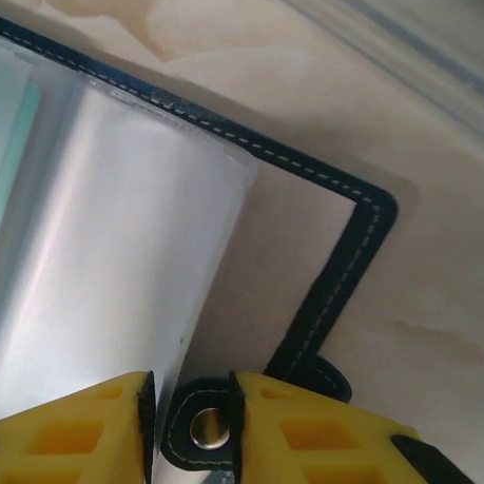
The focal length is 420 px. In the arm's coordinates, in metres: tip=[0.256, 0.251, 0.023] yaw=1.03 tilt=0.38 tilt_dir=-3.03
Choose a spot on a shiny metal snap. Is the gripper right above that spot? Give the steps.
Shiny metal snap: pixel (208, 428)
Where the gripper would land: (201, 373)
Error right in the image ≈ 0.003 m
Error up in the image ≈ -0.012 m
Image right, in the arm's axes = (cos(yaw), sin(yaw)) = (cos(1.03), sin(1.03)) = (0.515, 0.857)
Image up, in the arm's axes = (-sin(yaw), cos(yaw)) = (-0.857, 0.515)
Move = error right * image right + error up * image up = 0.003 * (0.515, 0.857) + (-0.012) * (-0.857, 0.515) = (0.012, -0.004) m
Goal = tip + move = (0.256, 0.251) + (0.012, -0.004) = (0.268, 0.247) m
Distance to move = sqrt(0.012^2 + (-0.004)^2) = 0.013 m
Lined up (within 0.02 m)? 0.013 < 0.02, so yes
